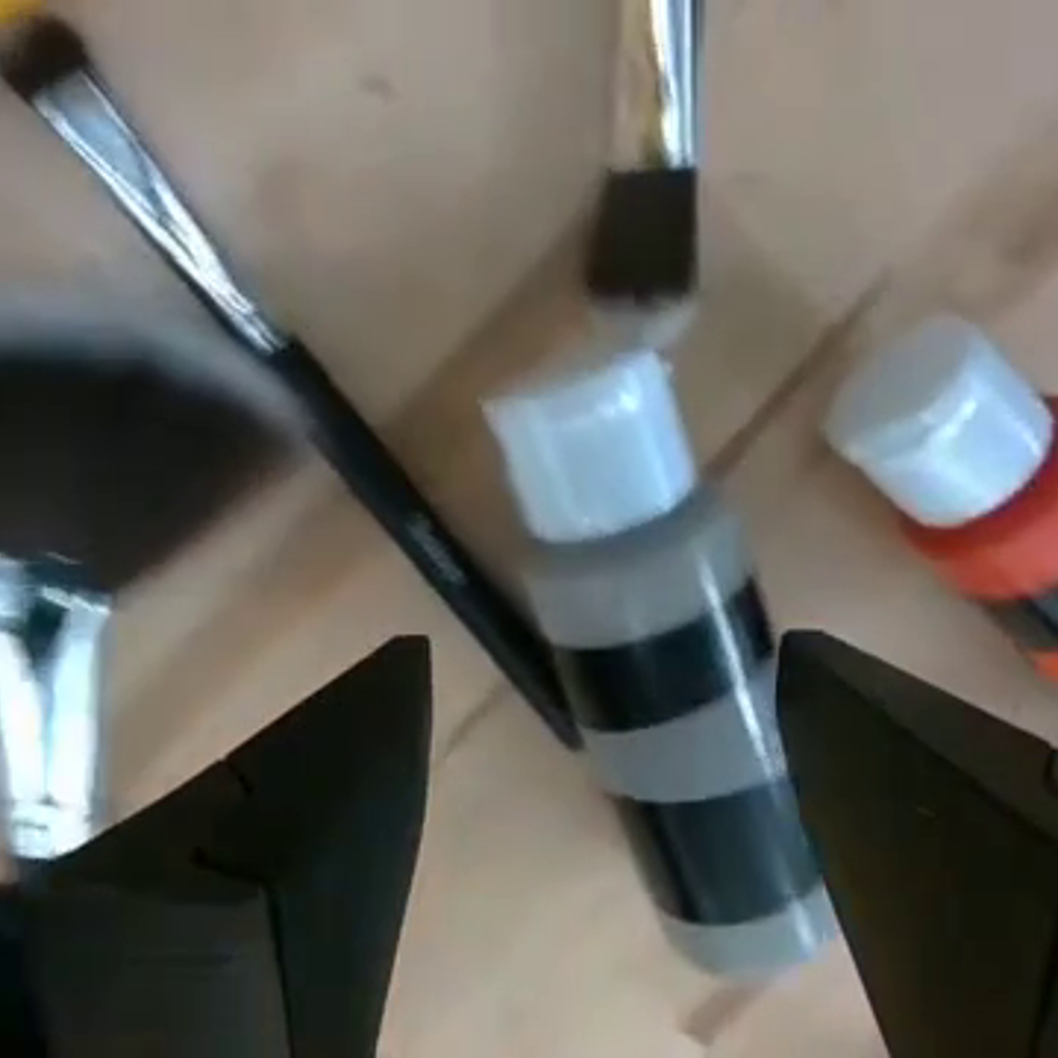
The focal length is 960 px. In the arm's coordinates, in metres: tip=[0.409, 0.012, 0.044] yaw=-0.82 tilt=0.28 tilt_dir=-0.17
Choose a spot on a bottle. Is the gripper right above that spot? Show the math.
Bottle: at (642, 586)
Spot straight below the gripper: (577, 624)
Error right in the picture ~ 0.008 m
Error up in the picture ~ 0.006 m
Picture right, in the arm's axes = (cos(yaw), sin(yaw)) = (cos(-0.82), sin(-0.82)) = (0.682, -0.731)
Picture up, in the arm's axes = (-sin(yaw), cos(yaw)) = (0.731, 0.682)
Move = error right * picture right + error up * picture up = 0.008 * (0.682, -0.731) + 0.006 * (0.731, 0.682) = (0.010, -0.002) m
New position = tip + move = (0.409, 0.012) + (0.010, -0.002) = (0.419, 0.010) m
Length of the move = sqrt(0.010**2 + (-0.002)**2) = 0.010 m
Lined up (within 0.02 m)? 0.010 < 0.02, so yes
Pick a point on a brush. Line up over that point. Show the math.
Brush: at (48, 69)
Spot straight below the gripper: (577, 624)
Error right in the picture ~ -0.066 m
Error up in the picture ~ 0.074 m
Picture right, in the arm's axes = (cos(yaw), sin(yaw)) = (cos(-0.82), sin(-0.82)) = (0.682, -0.731)
Picture up, in the arm's axes = (-sin(yaw), cos(yaw)) = (0.731, 0.682)
Move = error right * picture right + error up * picture up = -0.066 * (0.682, -0.731) + 0.074 * (0.731, 0.682) = (0.009, 0.099) m
New position = tip + move = (0.409, 0.012) + (0.009, 0.099) = (0.418, 0.111) m
Length of the move = sqrt(0.009**2 + 0.099**2) = 0.099 m
Lined up before moving (within 0.02 m)? 0.099 >= 0.02, so no
